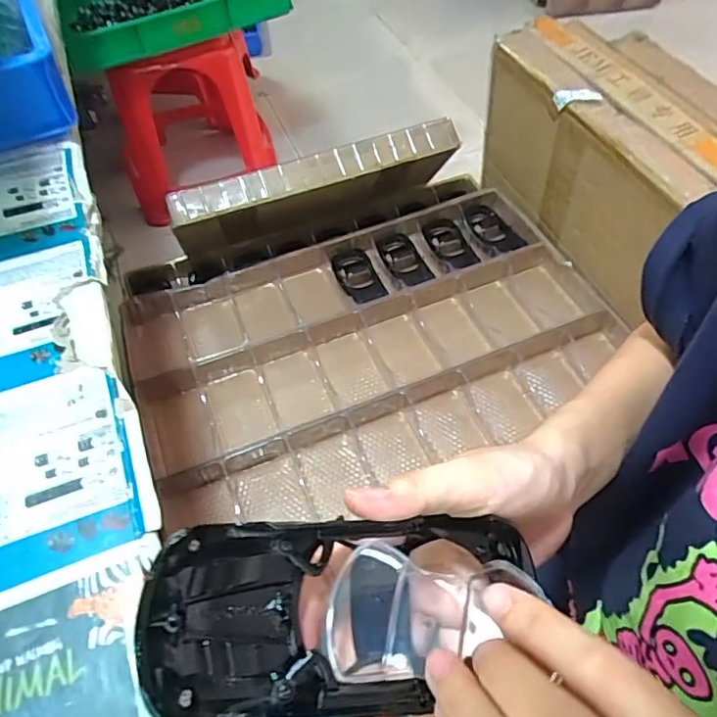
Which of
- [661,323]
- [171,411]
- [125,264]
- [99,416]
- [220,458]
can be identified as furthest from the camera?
[125,264]

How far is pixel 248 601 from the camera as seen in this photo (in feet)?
0.629

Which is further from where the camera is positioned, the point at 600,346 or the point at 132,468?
the point at 600,346

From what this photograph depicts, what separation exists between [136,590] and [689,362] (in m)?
0.300

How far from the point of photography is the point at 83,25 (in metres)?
1.263

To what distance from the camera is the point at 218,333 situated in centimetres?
81.6

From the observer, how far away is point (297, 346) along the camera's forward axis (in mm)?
805

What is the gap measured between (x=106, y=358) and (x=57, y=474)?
85mm

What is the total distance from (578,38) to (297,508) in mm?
807

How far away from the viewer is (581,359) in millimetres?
789

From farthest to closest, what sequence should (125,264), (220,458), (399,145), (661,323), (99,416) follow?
(125,264)
(399,145)
(220,458)
(99,416)
(661,323)

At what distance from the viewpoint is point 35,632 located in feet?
0.949

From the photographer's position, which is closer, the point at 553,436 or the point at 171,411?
the point at 553,436

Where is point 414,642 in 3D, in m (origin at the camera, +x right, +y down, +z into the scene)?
(0.022, 0.110, 0.217)

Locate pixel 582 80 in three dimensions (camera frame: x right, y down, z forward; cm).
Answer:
(31.0, -38.4, 77.4)

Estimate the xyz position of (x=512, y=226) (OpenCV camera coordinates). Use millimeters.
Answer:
(265, -226, 960)

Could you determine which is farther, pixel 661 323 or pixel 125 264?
pixel 125 264

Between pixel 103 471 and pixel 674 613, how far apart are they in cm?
31.7

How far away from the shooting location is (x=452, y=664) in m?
0.173

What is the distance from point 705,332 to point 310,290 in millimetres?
737

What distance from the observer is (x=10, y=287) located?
0.432 m

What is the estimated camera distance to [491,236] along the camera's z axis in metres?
0.951

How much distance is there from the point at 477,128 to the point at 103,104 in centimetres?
123.5
